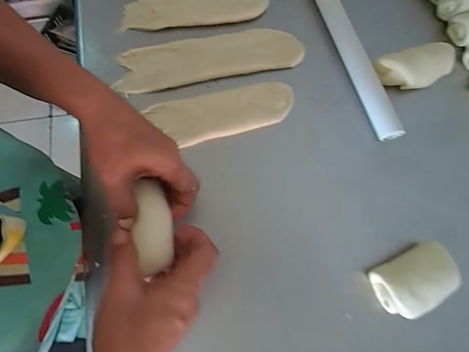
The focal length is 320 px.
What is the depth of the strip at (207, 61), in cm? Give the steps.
Endpoints: (112, 86), (303, 52)
True span ~ 29.2 cm
Apparent span = sqrt((303 - 112)**2 + (86 - 52)**2) = 194 px
Depth = focal length * true span / apparent span = 320 * 29.2 / 194 = 48.2 cm
